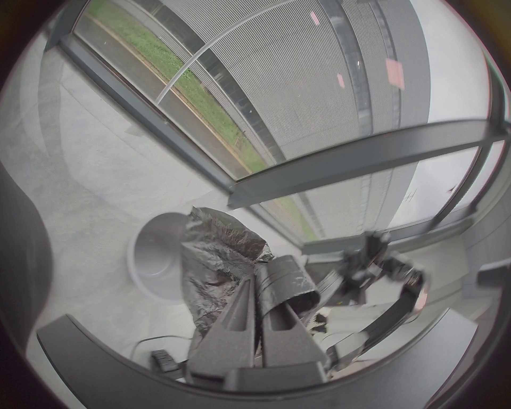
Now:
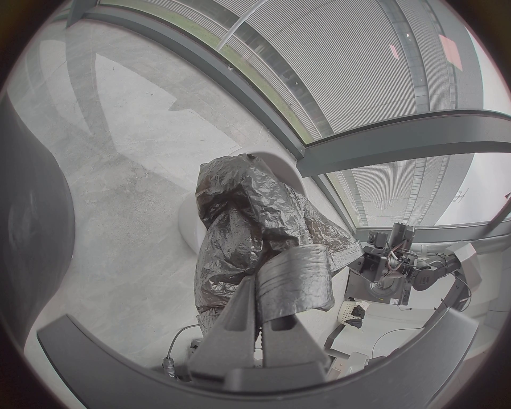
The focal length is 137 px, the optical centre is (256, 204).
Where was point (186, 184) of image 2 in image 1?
[130, 227]
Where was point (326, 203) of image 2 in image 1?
[264, 226]
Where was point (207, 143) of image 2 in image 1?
[145, 192]
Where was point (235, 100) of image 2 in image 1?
[170, 150]
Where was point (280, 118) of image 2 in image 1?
[210, 160]
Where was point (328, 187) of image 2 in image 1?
[263, 213]
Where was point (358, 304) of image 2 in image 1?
[319, 312]
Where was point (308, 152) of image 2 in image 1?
[239, 187]
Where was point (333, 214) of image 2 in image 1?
[273, 235]
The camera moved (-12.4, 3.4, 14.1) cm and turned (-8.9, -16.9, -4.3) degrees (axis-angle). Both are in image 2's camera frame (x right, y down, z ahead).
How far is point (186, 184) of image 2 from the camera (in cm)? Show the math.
Same point in image 1: (130, 227)
Lens distortion: too large to triangulate
Depth ≈ 33.6 cm
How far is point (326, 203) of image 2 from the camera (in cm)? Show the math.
Same point in image 1: (264, 226)
Lens distortion: too large to triangulate
Depth ≈ 95.1 cm
